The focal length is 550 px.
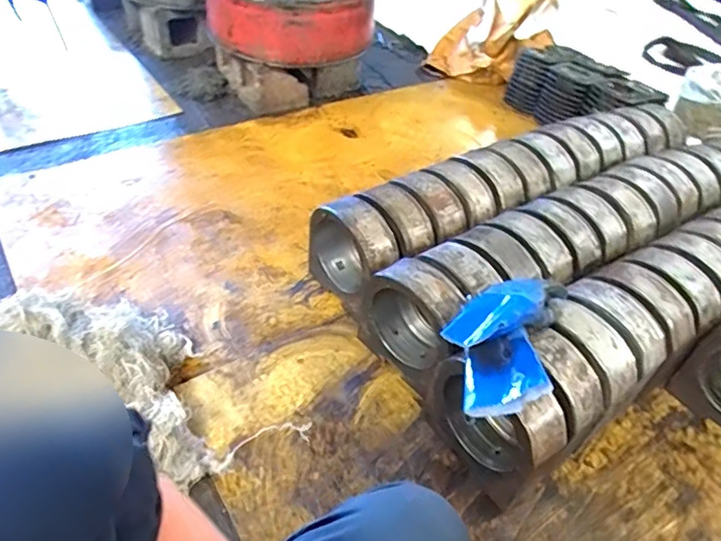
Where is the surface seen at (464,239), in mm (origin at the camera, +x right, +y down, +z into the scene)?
(214, -63, 1126)

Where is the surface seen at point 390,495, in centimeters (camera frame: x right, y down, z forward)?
(2.7, 20.3, 49.3)

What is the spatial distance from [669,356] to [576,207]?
14.50 inches

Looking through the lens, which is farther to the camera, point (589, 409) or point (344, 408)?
point (344, 408)

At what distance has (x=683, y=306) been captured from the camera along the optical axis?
1.03 m

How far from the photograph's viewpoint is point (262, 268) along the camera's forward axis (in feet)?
4.38

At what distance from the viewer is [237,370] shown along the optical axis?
111.4cm

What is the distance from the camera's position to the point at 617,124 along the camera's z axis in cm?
149.9

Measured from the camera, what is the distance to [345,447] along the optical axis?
1013 mm

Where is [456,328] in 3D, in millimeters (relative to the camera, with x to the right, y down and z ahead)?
(160, 98, 915)

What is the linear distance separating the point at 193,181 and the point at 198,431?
2.510 feet

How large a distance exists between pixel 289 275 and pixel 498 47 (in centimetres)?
133.7

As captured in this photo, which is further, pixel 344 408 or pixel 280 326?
pixel 280 326

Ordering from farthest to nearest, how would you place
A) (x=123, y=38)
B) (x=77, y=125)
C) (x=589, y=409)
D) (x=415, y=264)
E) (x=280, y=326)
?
(x=123, y=38), (x=77, y=125), (x=280, y=326), (x=415, y=264), (x=589, y=409)

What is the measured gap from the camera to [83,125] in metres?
1.70

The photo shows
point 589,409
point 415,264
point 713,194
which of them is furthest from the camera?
point 713,194

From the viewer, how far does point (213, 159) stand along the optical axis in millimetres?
1596

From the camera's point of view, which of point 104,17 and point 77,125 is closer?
point 77,125

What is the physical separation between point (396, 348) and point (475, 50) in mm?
1458

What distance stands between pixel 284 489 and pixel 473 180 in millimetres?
760

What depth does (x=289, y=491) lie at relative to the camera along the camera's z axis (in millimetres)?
943

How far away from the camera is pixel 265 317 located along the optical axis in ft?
4.02

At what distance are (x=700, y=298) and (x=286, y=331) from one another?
836mm
